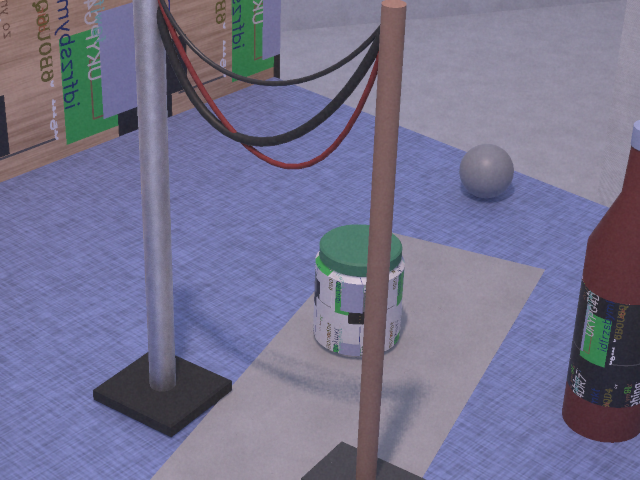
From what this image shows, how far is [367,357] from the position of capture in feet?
3.430

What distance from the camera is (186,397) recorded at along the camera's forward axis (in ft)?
3.966

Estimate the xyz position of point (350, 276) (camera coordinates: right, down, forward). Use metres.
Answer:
(0.029, 0.035, 1.252)

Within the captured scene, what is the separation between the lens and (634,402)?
117.5 centimetres

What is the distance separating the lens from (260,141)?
3.364 ft

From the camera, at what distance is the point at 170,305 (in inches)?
46.26

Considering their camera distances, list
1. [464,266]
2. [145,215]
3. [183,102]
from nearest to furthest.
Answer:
[145,215]
[464,266]
[183,102]

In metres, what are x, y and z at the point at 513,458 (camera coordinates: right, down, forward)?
(0.174, 0.197, 1.169)

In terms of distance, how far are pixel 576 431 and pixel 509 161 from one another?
46.2 centimetres

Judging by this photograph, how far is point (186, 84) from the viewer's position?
1.048 metres

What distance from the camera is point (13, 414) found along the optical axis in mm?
1204

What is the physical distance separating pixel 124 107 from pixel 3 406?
0.602 metres

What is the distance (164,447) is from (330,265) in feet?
0.781

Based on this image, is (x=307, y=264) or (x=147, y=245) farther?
(x=307, y=264)

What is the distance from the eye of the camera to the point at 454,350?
51.75 inches

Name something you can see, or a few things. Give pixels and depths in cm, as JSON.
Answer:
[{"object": "ball", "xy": [486, 171], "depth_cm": 156.2}]

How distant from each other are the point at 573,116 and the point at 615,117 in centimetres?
73.6

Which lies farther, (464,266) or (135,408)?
(464,266)
